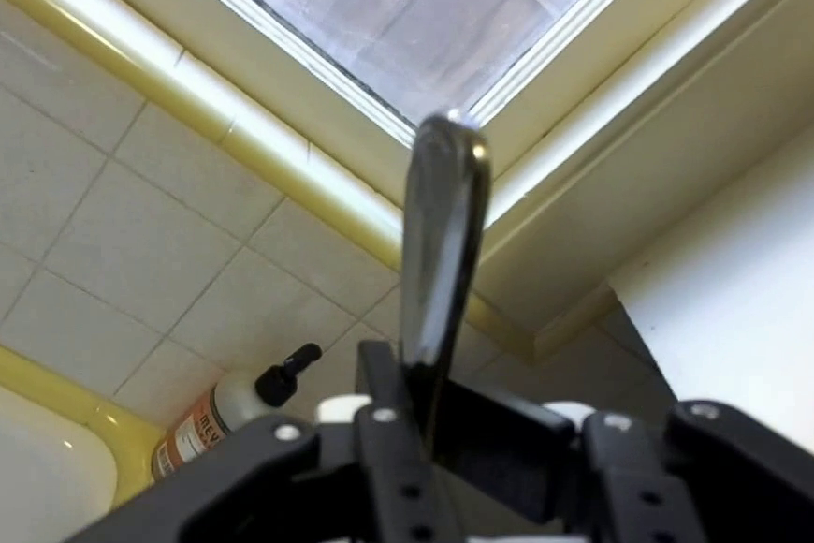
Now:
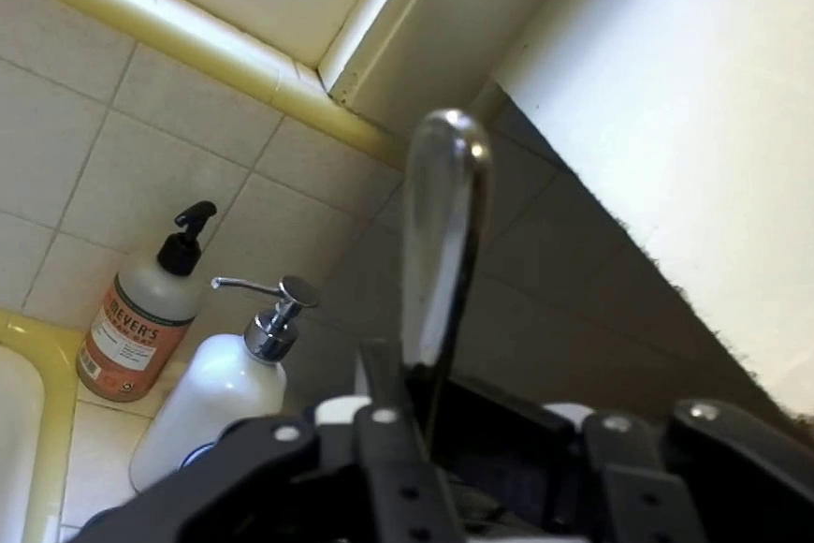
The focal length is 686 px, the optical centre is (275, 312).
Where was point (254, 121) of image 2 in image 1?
[373, 279]
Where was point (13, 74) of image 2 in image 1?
[166, 202]
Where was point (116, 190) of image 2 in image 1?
[229, 313]
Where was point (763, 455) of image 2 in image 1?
on the gripper
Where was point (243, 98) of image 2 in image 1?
[368, 258]
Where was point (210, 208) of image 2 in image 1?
[316, 352]
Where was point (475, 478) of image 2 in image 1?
on the gripper
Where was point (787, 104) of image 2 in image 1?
out of view
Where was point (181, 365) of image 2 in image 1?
hidden
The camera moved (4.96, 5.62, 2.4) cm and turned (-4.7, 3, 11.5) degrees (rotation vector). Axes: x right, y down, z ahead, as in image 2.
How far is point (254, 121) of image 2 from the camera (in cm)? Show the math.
In image 1: (373, 279)
Lens distortion: small
Without the rotation = (373, 279) rotated by (4.7, -3, -11.5) degrees = (323, 208)
Parallax in y = 208 - 121 = 87 px
Pixels from centre = 208 - 312 = -104 px
Depth = (focal length * move down - pixels from centre * move ahead) / parallax = (686 * 5.62 - (-104) * 2.4) / 87 = (3855.32 - (-249.6)) / 87 = 4104.92 / 87 = 47.2 cm
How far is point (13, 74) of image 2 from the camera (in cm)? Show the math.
In image 1: (166, 202)
Lens distortion: small
Without the rotation = (166, 202) rotated by (4.7, -3, -11.5) degrees = (101, 171)
Parallax in y = 171 - 74 = 97 px
Pixels from centre = 171 - 312 = -141 px
Depth = (focal length * move down - pixels from centre * move ahead) / parallax = (686 * 5.62 - (-141) * 2.4) / 97 = (3855.32 - (-338.4)) / 97 = 4193.72 / 97 = 43.2 cm
